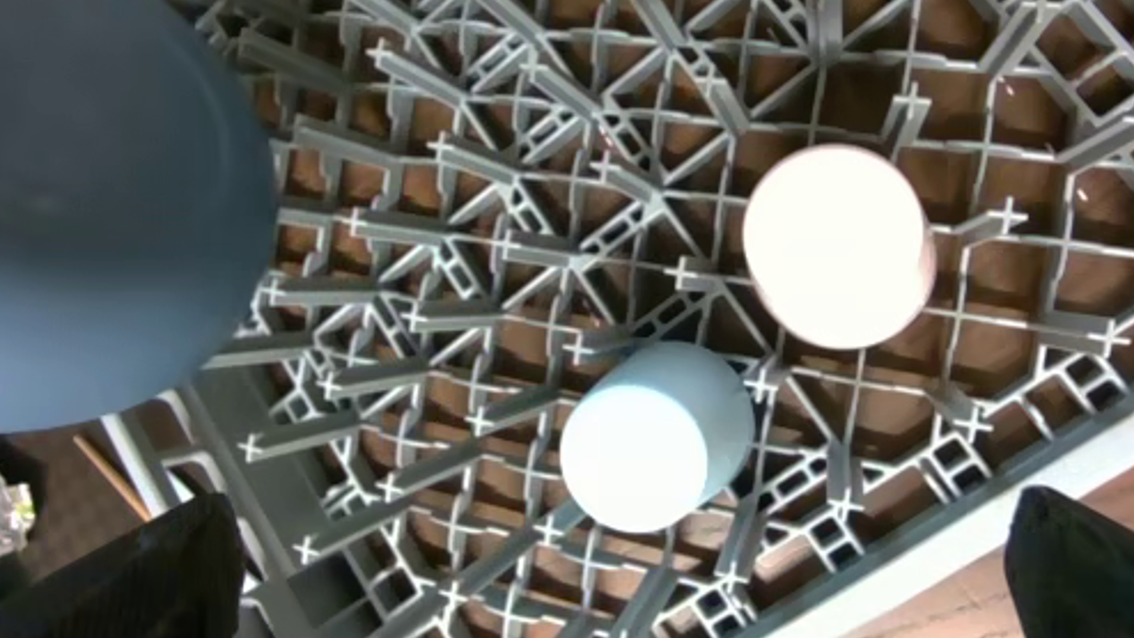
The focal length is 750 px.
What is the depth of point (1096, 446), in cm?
30.3
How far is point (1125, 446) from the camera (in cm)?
30.1
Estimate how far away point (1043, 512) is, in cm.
8.2
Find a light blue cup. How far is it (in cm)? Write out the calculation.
Location: (659, 430)
Edges: (603, 378), (710, 498)
Size in pixels = √((710 - 603)² + (498 - 378)²) = 161 px
Actual size ≈ 6.0 cm
Distance = focal length × actual size / size in pixels = 750 × 6.0 / 161 = 28.0 cm
